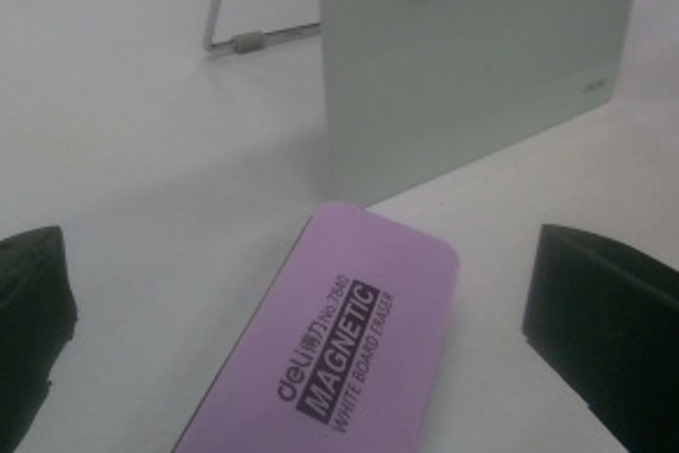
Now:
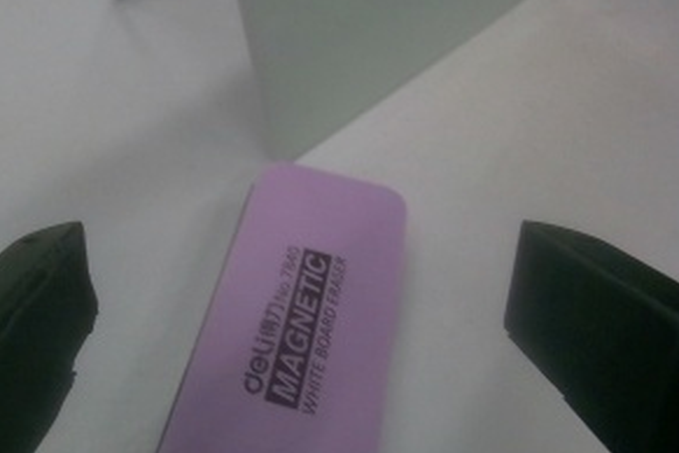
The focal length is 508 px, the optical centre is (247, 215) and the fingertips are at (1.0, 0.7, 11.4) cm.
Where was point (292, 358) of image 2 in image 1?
[329, 375]
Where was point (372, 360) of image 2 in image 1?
[410, 395]
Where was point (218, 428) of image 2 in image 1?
[244, 426]
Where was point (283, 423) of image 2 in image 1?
[312, 435]
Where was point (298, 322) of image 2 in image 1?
[339, 343]
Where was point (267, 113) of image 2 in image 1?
[333, 160]
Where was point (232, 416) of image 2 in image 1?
[260, 421]
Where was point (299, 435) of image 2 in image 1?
[327, 448]
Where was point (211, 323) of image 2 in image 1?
[250, 332]
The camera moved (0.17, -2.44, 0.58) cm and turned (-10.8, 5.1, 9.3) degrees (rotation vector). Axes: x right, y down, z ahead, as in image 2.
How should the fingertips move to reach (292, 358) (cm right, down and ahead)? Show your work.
Same point in image 1: (329, 375)
Lens distortion: small
With the camera's turn undone = (329, 375) rotated by (10.8, -5.1, -9.3) degrees = (297, 263)
Disparity in y = 263 - 358 = -95 px
Pixels from centre = 263 - 215 = 48 px
Depth = (focal length · move down - pixels from centre · move ahead) / disparity = (508 · (-2.44) - 48 · 0.58) / (-95) = (-1239.52 - 27.84) / (-95) = -1267.36 / (-95) = 13.3 cm
Right of the camera = (x - centre x) · depth / focal length = (292 - 247) · 13.3 / 508 = 1.2 cm
Down from the camera = (y - centre y) · depth / focal length = (358 - 215) · 13.3 / 508 = 3.7 cm
From the fingertips = (right, down, depth) - fingertips = (1.2, 3.7, 13.3) - (1.0, 0.7, 11.4) = (0.2, 3.0, 1.9) cm
Would the fingertips close on that exact spot? no
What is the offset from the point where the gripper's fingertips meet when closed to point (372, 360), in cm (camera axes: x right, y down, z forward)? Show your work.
Same point in image 1: (410, 395)
Lens distortion: small
With the camera's turn undone = (410, 395) rotated by (10.8, -5.1, -9.3) degrees = (373, 267)
Disparity in y = 267 - 360 = -93 px
Pixels from centre = 267 - 215 = 52 px
Depth = (focal length · move down - pixels from centre · move ahead) / disparity = (508 · (-2.44) - 52 · 0.58) / (-93) = (-1239.52 - 30.16) / (-93) = -1269.68 / (-93) = 13.7 cm
Right of the camera = (x - centre x) · depth / focal length = (372 - 247) · 13.7 / 508 = 3.4 cm
Down from the camera = (y - centre y) · depth / focal length = (360 - 215) · 13.7 / 508 = 3.9 cm
From the fingertips = (right, down, depth) - fingertips = (3.4, 3.9, 13.7) - (1.0, 0.7, 11.4) = (2.4, 3.2, 2.3) cm
Would the fingertips close on that exact spot? no
